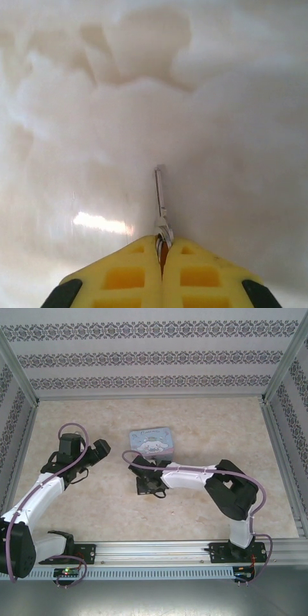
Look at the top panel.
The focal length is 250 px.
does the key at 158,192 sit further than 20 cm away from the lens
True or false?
false
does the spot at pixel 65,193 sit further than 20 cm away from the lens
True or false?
false
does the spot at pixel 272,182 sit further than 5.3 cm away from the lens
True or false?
true
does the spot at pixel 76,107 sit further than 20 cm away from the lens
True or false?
false
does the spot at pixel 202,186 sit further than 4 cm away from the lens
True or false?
true
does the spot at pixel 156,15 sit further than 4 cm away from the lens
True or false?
true
